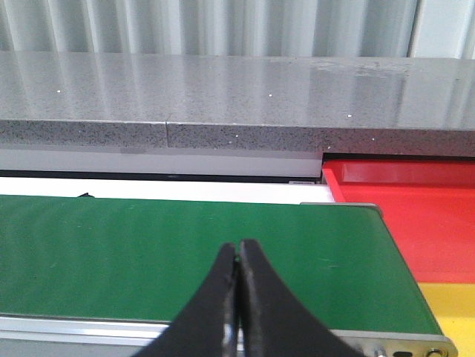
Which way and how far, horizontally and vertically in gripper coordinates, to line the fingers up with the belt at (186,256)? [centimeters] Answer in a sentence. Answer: The sideways and vertical offset from the gripper's axis to the belt at (186,256) is 4.3 cm left and 9.5 cm down.
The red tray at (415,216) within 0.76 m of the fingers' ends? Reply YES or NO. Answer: YES
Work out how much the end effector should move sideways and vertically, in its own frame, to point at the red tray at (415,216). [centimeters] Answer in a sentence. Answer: The alignment correction needed for the red tray at (415,216) in the gripper frame is 22.5 cm right and 14.9 cm down.
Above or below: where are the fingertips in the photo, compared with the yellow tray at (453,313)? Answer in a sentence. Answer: In the photo, the fingertips are above the yellow tray at (453,313).
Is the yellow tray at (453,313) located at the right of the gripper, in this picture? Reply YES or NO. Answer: YES
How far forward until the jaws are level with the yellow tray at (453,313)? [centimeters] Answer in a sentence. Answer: To be level with the yellow tray at (453,313), the gripper must still advance 16.0 cm.
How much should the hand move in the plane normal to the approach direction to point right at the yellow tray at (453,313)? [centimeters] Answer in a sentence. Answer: The sideways and vertical offset from the gripper's axis to the yellow tray at (453,313) is 18.6 cm right and 15.9 cm down.
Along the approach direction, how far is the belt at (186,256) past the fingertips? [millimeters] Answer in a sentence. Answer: For the fingertips to be even with the belt at (186,256), the arm must advance 149 mm.
